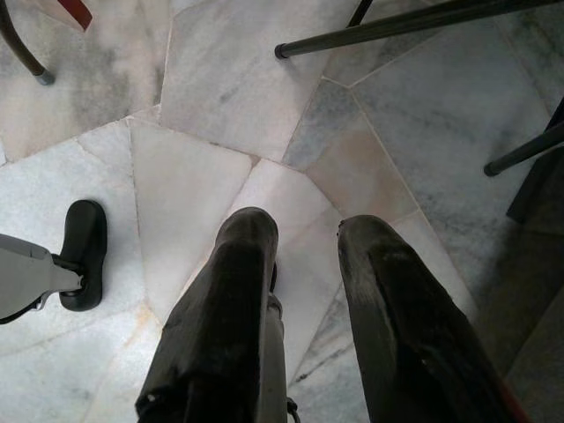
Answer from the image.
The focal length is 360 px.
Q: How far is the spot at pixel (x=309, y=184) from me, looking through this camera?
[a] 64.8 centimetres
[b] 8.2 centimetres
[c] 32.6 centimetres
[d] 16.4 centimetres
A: [a]
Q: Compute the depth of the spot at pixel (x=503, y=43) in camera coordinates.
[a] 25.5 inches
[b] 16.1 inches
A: [a]
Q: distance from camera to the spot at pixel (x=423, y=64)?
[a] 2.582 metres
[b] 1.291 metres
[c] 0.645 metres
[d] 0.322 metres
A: [c]
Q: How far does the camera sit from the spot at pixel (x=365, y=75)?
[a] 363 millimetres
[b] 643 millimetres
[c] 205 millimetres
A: [b]
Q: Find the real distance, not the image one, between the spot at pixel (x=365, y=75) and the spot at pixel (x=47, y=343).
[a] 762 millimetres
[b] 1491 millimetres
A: [a]
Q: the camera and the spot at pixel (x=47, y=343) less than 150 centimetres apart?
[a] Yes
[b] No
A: [a]
